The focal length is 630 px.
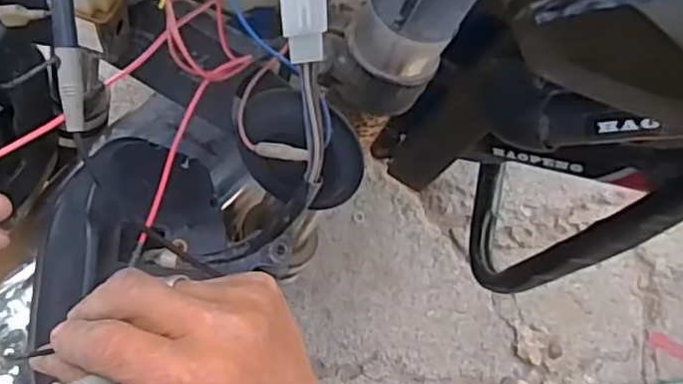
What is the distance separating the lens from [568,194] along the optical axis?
1.131 metres

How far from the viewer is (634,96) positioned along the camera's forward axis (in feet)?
0.788

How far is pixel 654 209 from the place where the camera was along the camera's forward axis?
0.559 metres

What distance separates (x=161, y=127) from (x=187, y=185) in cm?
11.6

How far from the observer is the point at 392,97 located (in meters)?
0.343

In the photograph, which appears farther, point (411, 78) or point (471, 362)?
point (471, 362)

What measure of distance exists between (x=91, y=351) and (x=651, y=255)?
1.057 m

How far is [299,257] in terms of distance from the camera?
471 millimetres

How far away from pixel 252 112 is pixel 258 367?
140mm

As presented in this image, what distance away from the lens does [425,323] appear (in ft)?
3.302

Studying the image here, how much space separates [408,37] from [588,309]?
87.9 cm

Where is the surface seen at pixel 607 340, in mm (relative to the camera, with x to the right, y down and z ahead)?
(389, 236, 1075)

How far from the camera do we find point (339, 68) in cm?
33.7

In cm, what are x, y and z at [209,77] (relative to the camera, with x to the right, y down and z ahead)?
(-6.2, -5.1, 29.1)

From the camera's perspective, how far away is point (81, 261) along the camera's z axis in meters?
0.327

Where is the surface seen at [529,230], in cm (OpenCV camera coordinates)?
(27.7, 6.9, 109.5)

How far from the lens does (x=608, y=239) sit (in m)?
0.596

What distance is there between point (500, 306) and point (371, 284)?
0.201 m

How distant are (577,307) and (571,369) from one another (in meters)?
0.096
